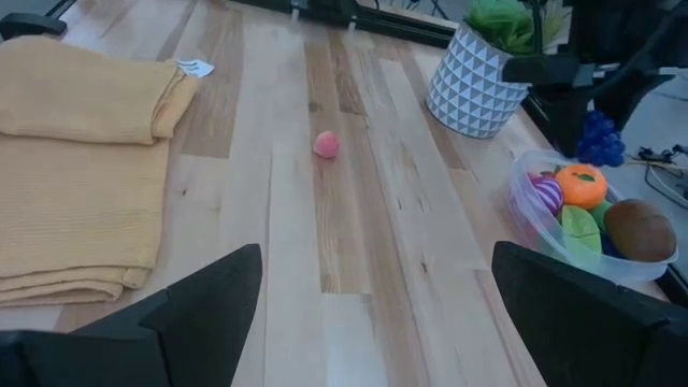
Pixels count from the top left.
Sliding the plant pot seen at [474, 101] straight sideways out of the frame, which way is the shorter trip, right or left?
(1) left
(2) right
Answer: (2)
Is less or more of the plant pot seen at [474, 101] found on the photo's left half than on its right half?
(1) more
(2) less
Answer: (2)
